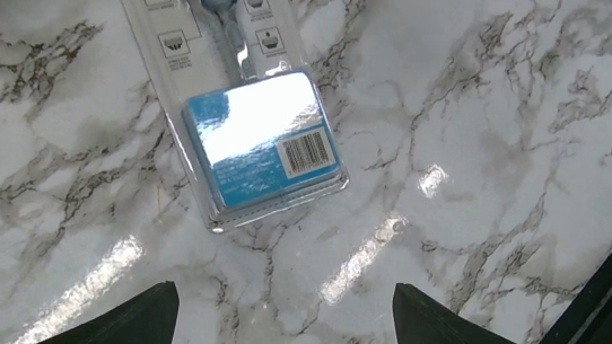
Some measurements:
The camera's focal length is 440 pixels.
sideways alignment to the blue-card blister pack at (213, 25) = 0.052 metres left.
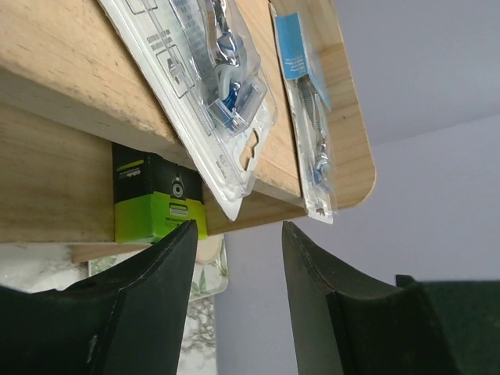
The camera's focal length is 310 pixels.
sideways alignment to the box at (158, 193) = 0.094 metres left.
